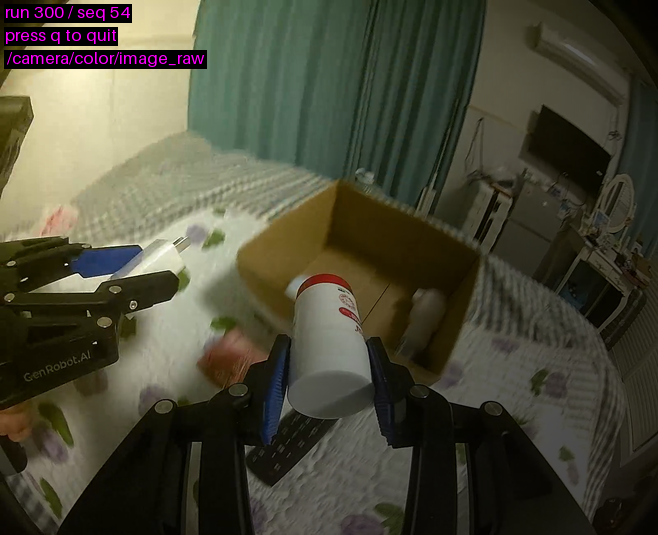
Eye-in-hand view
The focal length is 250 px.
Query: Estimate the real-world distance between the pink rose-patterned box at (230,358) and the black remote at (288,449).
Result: 118 millimetres
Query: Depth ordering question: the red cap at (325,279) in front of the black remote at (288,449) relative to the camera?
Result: yes
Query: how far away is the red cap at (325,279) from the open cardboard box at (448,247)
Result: 227 millimetres
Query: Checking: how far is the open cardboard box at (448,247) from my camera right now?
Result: 295 millimetres
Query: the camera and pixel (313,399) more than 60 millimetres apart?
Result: yes
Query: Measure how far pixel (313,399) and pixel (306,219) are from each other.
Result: 252 millimetres
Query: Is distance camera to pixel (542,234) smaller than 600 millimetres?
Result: no
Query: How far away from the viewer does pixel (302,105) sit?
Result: 1314 millimetres
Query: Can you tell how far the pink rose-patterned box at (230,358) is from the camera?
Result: 258 millimetres
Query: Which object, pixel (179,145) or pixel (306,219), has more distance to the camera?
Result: pixel (179,145)
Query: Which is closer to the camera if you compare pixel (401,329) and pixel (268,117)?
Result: pixel (401,329)
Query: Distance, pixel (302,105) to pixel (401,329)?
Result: 1531 millimetres
